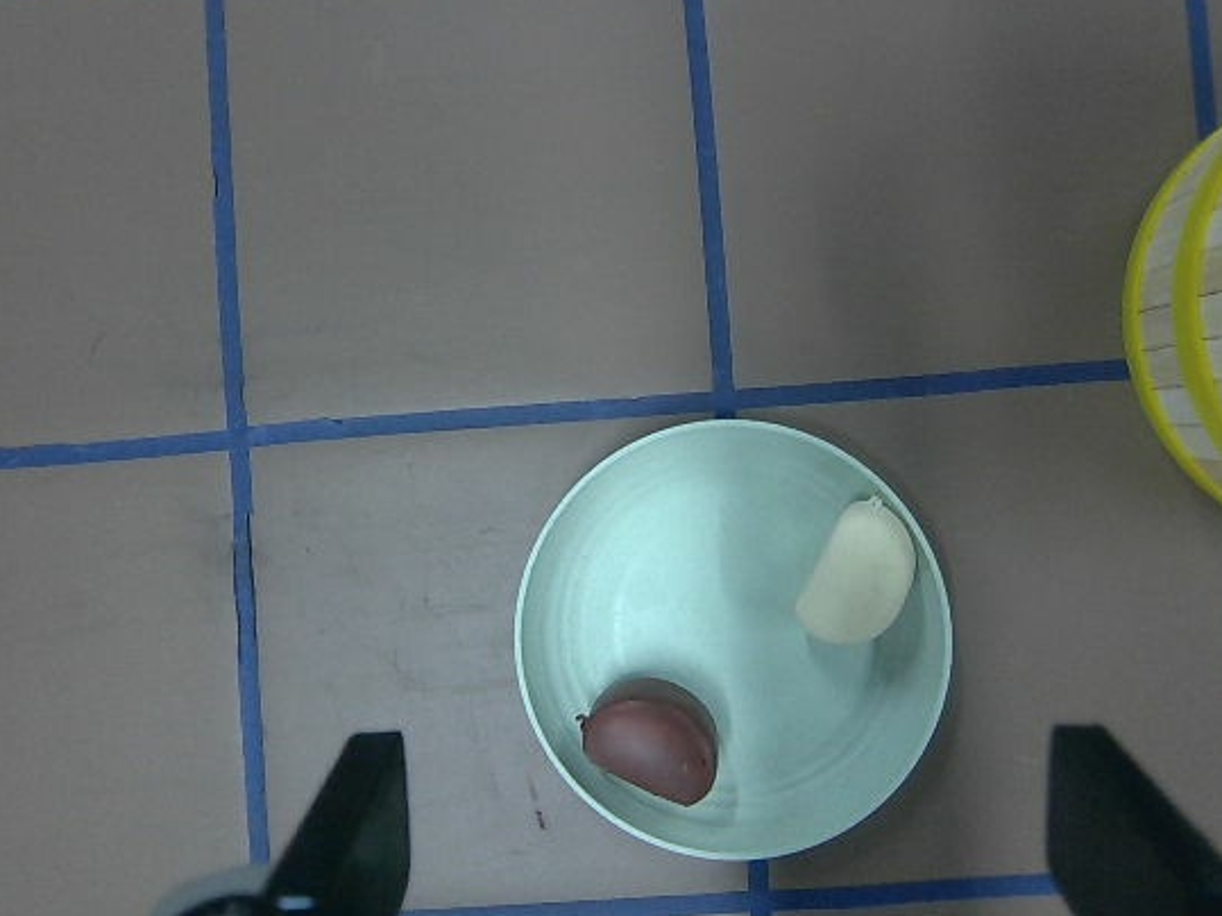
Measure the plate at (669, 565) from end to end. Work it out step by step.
True size ≈ 20.0 cm
Opposite edges: (733, 420), (733, 858)
Size in the image = 858 − 420 = 438 px
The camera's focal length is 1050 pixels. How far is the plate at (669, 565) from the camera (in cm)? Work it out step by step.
Depth = focal length × true size ÷ size in the image = 1050 × 20.0 ÷ 438 = 47.9 cm
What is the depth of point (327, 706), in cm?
51.4
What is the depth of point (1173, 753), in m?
0.495
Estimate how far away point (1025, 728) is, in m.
0.499
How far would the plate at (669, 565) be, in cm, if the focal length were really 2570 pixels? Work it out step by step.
Depth = focal length × true size ÷ size in the image = 2570 × 20.0 ÷ 438 = 117.4 cm
